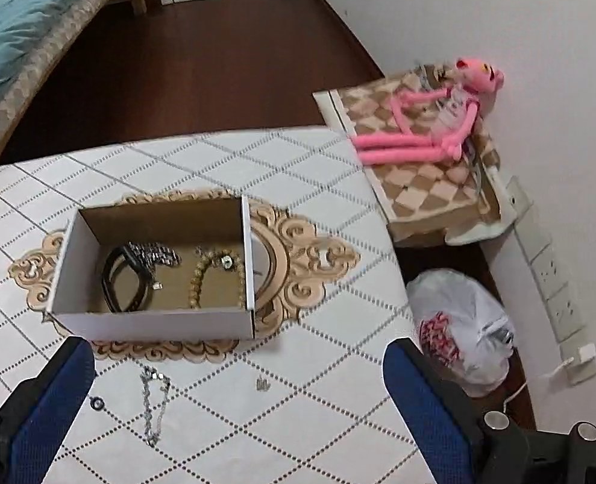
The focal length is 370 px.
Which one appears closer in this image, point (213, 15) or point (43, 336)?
point (43, 336)

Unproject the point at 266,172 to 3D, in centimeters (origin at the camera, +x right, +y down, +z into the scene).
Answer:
(-3.9, -8.8, 46.6)

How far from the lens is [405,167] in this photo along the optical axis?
2.665 feet

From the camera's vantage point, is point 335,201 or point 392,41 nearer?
point 335,201

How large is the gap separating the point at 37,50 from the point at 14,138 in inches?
25.20

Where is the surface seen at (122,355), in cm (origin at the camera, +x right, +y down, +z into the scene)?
(-16.6, 11.2, 31.9)

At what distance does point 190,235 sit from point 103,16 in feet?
7.742

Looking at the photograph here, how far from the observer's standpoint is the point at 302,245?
1.336 ft

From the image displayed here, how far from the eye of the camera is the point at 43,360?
0.303 metres

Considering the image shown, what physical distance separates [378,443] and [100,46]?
209.2cm

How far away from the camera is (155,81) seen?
136.7 centimetres

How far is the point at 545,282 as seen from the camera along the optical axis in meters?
0.632

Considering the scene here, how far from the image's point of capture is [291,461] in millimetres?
280

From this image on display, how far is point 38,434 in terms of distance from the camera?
6.3 cm

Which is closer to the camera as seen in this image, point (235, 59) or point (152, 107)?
point (152, 107)

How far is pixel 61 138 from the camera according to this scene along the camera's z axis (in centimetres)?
114.0

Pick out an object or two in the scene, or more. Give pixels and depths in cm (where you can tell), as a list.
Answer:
- plastic bag (461, 328): 64.3 cm
- beige bead bracelet (208, 283)
- small earring (263, 384): 31.8 cm
- pink plush toy (434, 123): 81.4 cm
- open cardboard box (153, 322): 28.9 cm
- silver chain (153, 254)

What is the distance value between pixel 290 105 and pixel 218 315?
1.147 meters
